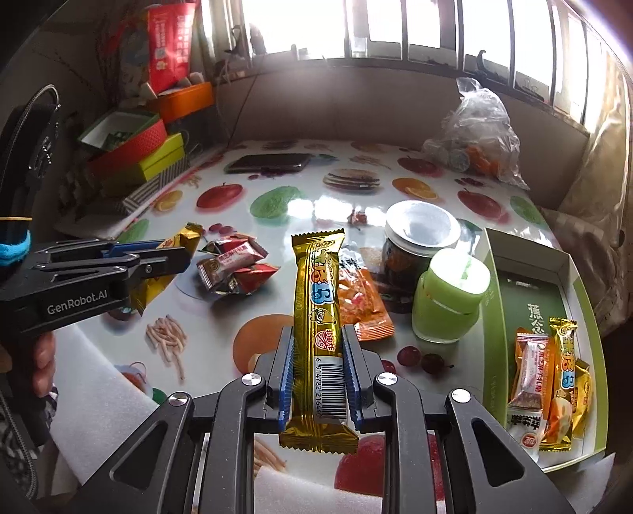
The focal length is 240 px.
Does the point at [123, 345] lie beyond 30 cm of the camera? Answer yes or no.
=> No.
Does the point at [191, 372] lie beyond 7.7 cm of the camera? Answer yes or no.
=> Yes.
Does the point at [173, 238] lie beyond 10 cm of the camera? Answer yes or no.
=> Yes.
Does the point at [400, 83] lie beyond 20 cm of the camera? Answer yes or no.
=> Yes.
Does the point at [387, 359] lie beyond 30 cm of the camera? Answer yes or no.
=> No.
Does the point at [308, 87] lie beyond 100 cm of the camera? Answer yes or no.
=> No.
